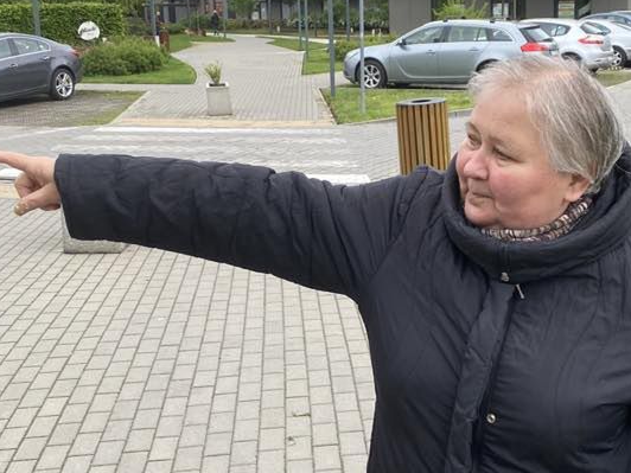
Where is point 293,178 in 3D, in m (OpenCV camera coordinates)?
(-0.05, -0.13, 2.28)

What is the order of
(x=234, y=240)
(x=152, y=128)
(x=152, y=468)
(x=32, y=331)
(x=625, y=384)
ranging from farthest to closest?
(x=152, y=128) → (x=32, y=331) → (x=152, y=468) → (x=234, y=240) → (x=625, y=384)

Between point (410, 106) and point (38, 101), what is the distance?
18499 mm

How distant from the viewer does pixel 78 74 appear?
23578 mm

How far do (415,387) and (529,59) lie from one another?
708 millimetres

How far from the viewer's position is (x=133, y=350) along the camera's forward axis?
6.67 m

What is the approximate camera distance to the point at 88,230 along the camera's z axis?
227 centimetres

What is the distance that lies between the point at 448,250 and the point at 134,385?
4275mm

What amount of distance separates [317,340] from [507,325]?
4821mm

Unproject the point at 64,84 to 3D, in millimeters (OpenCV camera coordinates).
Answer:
(-5529, -3362, 22893)

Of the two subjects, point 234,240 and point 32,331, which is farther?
point 32,331

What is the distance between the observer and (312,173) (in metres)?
12.5

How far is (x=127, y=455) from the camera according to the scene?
503 centimetres

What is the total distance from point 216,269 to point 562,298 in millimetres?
6923

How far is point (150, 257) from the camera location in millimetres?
9235

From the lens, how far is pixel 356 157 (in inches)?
549

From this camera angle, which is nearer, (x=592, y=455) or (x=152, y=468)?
(x=592, y=455)

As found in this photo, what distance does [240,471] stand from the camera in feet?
15.8

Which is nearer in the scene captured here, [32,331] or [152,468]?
[152,468]

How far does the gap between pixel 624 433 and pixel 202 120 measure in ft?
57.1

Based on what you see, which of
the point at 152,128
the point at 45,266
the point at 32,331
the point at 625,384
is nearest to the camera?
the point at 625,384

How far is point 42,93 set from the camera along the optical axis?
73.3 ft

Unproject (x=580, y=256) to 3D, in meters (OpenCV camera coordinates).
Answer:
(0.51, 0.04, 1.90)
